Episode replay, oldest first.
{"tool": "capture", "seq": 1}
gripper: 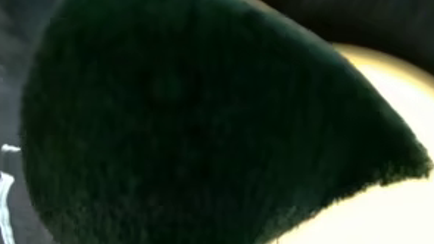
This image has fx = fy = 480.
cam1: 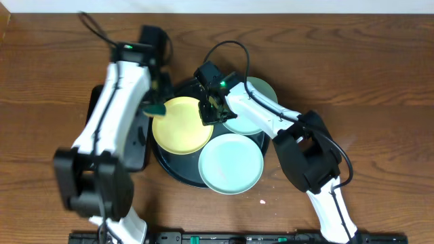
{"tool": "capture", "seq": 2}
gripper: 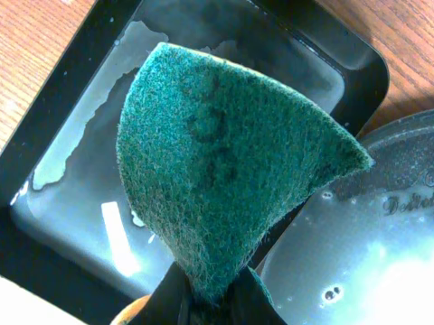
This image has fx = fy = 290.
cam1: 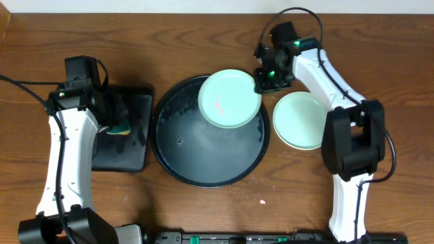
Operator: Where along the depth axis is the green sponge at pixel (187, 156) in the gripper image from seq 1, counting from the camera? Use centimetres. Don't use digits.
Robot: seven centimetres
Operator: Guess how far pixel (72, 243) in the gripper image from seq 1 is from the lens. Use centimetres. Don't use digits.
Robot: eight centimetres
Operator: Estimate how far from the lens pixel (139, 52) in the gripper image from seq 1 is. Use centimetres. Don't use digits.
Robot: seven centimetres
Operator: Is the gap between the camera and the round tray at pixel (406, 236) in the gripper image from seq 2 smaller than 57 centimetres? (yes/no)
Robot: yes
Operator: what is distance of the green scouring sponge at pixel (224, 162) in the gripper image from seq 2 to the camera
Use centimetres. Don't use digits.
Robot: seven centimetres
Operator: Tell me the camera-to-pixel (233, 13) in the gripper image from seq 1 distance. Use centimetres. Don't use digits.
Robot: eight centimetres
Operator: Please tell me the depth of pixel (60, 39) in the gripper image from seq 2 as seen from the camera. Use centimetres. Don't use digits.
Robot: twenty-two centimetres
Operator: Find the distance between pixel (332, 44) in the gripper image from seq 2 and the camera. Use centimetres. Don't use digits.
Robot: twenty-two centimetres
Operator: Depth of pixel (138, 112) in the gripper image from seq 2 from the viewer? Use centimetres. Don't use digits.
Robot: eight centimetres
